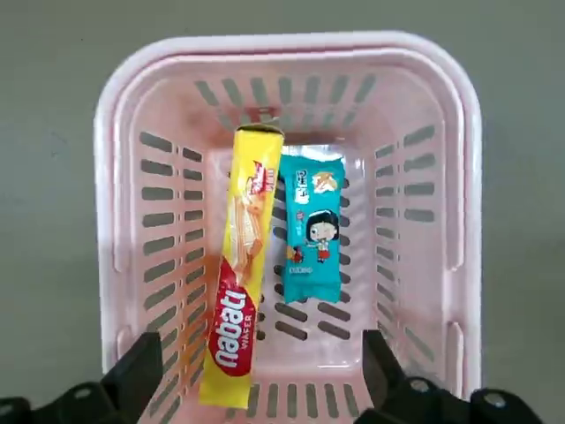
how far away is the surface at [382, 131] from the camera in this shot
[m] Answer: 0.27 m
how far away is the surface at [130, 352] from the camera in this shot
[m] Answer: 0.12 m
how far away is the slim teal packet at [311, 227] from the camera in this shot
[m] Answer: 0.29 m
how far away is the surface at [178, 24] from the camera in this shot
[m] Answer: 0.32 m
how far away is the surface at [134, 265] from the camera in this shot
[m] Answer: 0.19 m
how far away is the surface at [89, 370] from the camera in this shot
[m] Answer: 0.34 m
